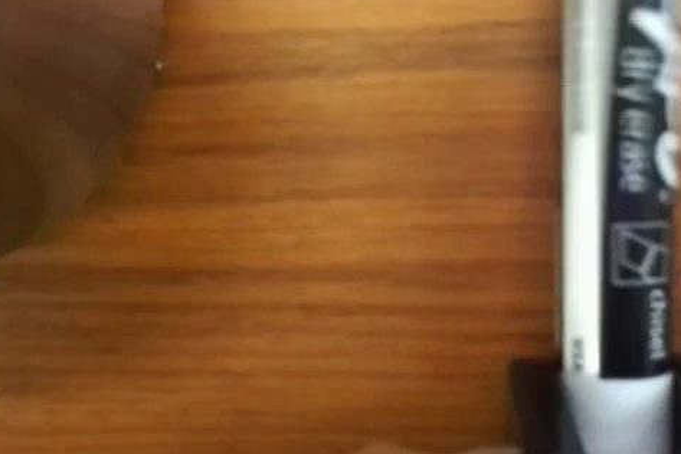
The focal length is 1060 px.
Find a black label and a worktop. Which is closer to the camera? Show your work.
Black label: at (642, 118), depth ~ 15.2 cm
Worktop: at (328, 162), depth ~ 17.5 cm
Depths: 15.2 < 17.5
Answer: black label
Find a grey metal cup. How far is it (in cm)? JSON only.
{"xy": [28, 32], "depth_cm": 12.4}
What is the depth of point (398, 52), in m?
0.171
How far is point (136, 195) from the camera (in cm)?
17.9
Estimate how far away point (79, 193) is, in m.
0.168
